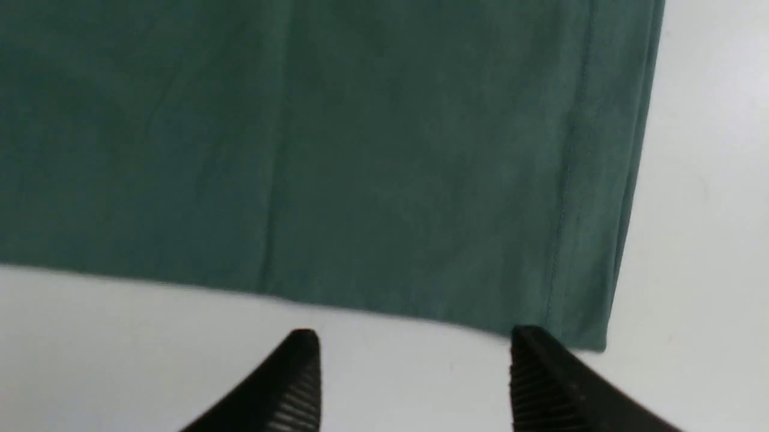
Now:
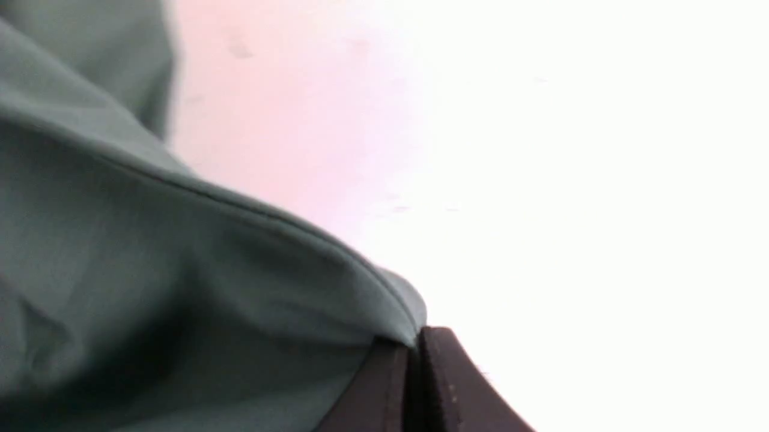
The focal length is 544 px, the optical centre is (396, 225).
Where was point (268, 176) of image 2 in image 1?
out of view
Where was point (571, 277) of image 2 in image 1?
out of view
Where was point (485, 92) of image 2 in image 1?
out of view
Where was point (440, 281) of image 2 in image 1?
out of view
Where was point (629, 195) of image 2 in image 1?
out of view
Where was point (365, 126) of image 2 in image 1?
out of view
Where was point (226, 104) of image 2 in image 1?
out of view
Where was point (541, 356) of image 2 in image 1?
out of view
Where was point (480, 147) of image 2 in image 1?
out of view
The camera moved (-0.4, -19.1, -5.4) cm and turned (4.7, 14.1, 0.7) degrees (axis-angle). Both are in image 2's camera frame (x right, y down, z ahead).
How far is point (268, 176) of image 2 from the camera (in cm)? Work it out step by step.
Match in image 1: out of view, so can't triangulate
Depth ≈ 29.1 cm
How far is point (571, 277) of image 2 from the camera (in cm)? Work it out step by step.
Match in image 1: out of view, so can't triangulate
Depth ≈ 31.1 cm
